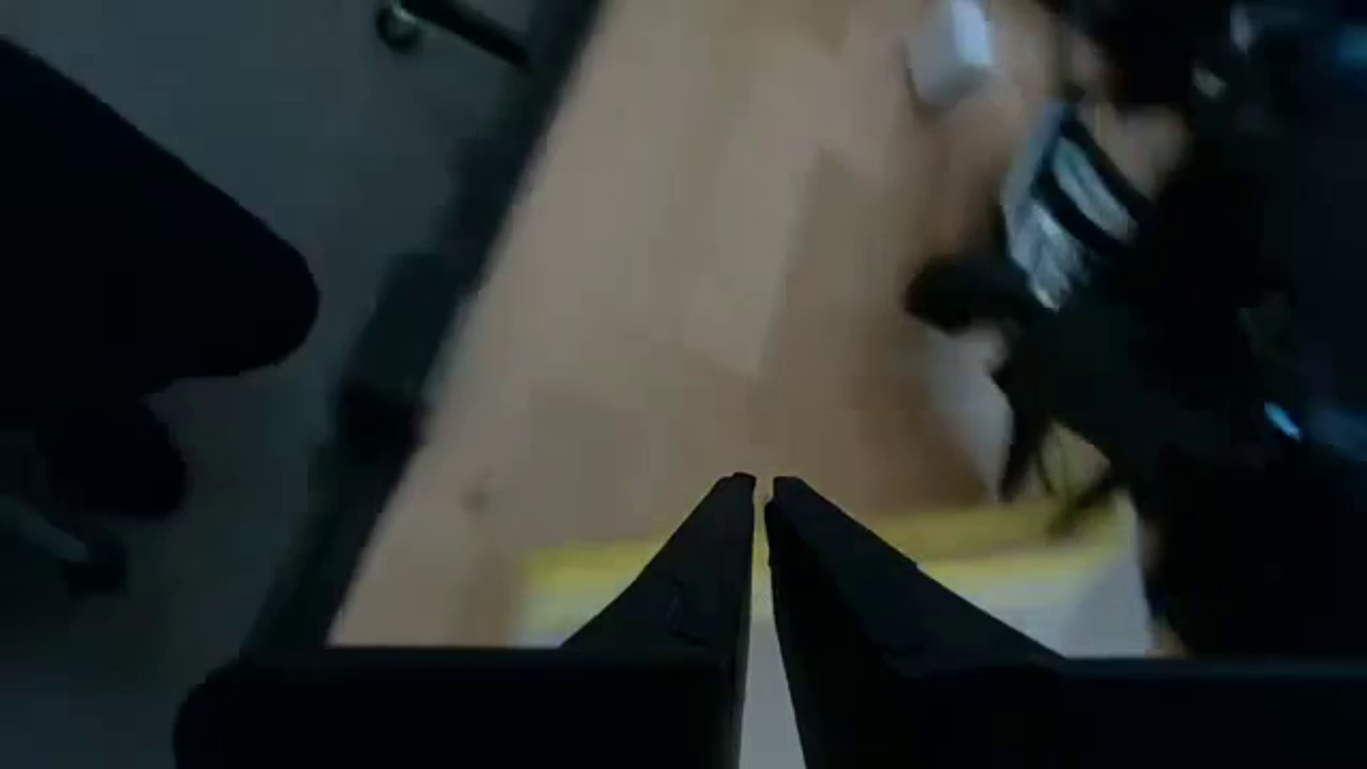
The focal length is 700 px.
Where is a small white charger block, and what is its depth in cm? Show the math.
Pixel: (951, 60)
Edge pixels: (905, 58), (992, 48)
Apparent span = √((992 - 905)² + (58 - 48)²) = 88 px
Actual span ≈ 4.5 cm
Depth = focal length · actual span / apparent span = 700 · 4.5 / 88 = 35.8 cm
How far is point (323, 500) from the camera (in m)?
0.208
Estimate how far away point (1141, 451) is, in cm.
26.6
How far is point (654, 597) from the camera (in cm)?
6.7
